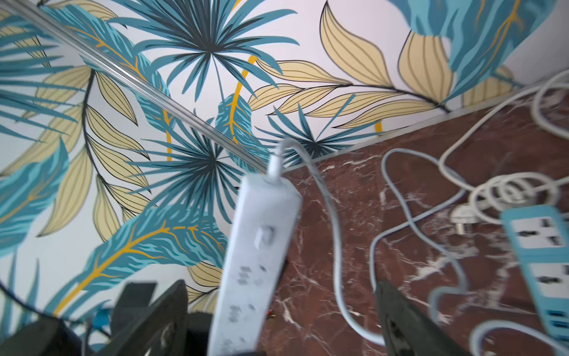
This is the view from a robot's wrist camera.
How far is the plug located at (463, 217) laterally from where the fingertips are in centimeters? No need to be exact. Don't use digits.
Right by thirty centimetres
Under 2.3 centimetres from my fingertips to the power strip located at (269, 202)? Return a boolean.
False
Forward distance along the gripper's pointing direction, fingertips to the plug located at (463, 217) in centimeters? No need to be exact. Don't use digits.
Twenty-one centimetres
